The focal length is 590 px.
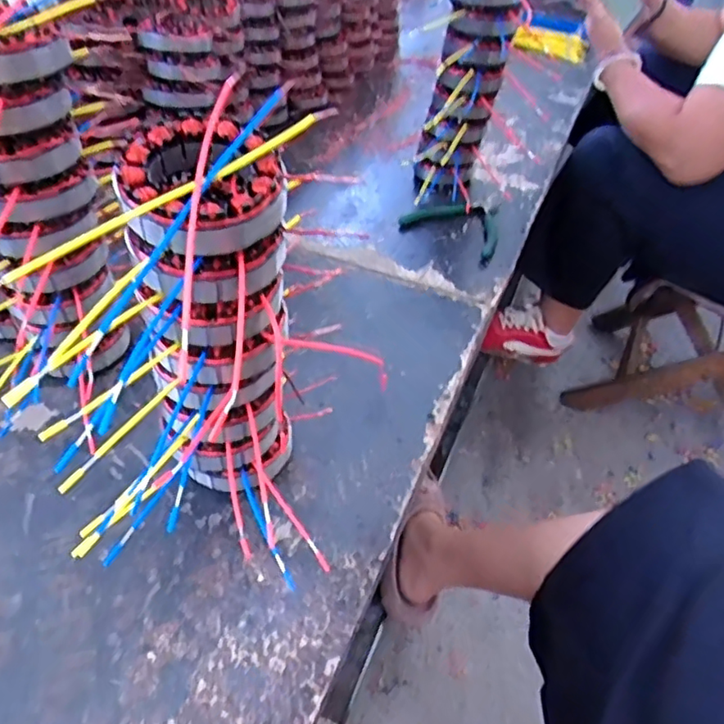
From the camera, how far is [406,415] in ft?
1.76

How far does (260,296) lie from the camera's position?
347mm

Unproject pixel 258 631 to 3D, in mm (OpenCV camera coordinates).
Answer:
(-69, 179, 394)

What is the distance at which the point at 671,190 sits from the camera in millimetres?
876

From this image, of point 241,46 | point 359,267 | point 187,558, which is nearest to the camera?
point 187,558

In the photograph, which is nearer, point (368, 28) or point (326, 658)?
point (326, 658)

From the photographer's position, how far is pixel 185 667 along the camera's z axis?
0.38 metres

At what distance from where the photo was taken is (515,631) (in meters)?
0.91

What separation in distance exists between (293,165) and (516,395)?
0.72 metres

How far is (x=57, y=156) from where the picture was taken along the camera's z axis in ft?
1.40

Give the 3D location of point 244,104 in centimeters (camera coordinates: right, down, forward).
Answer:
(-17.5, -38.3, 88.3)

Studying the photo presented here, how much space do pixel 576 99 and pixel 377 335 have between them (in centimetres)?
76.2

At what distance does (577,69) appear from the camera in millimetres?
1201

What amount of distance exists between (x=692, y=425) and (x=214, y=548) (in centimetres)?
111.7

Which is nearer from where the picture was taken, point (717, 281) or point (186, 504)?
point (186, 504)

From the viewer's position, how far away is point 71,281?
1.599 feet

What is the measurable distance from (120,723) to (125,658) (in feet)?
0.12

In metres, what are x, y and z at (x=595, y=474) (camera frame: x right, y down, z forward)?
(0.449, 0.216, 1.142)

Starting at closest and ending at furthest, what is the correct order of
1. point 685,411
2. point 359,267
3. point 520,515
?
point 359,267 → point 520,515 → point 685,411

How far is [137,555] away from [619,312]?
1.20 metres

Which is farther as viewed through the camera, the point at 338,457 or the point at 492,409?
the point at 492,409

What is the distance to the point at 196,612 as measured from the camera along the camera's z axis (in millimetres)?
401

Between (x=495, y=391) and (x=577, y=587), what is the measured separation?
2.420 ft
